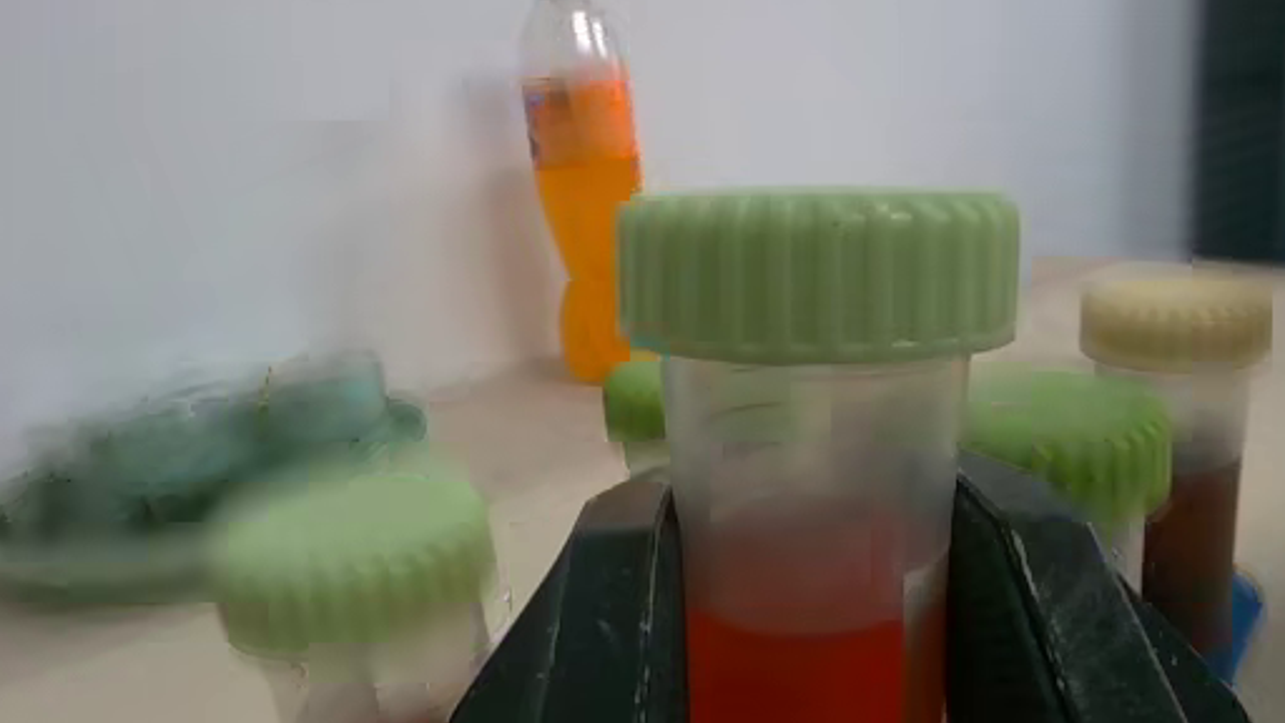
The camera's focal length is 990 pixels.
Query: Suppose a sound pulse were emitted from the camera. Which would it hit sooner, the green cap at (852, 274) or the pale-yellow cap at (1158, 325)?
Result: the green cap
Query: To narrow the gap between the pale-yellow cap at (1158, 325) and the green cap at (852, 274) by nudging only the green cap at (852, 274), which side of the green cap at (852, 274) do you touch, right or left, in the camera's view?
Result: left
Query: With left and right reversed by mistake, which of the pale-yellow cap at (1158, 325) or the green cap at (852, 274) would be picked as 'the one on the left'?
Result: the pale-yellow cap
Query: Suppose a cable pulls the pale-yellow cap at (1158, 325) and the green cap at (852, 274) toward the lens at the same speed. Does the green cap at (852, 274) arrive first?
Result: yes
